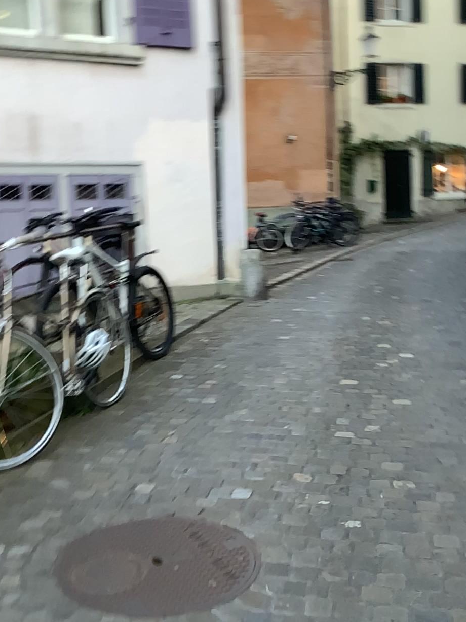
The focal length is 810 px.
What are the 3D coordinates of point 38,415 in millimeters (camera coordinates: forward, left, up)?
(4388, 1064, -571)

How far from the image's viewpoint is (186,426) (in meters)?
4.35

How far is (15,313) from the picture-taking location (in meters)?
4.47

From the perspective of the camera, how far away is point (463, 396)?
15.0 ft

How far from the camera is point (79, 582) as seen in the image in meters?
2.72

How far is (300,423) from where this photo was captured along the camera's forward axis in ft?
14.0

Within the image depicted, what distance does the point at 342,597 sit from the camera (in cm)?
260

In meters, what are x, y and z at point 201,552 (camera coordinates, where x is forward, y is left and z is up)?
(2.92, 0.11, -0.86)

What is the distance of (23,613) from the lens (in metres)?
2.54

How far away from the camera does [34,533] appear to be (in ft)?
10.1

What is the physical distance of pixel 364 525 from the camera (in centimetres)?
308

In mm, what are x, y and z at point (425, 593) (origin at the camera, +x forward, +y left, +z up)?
(2604, -602, -886)

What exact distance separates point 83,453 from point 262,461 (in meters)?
0.89
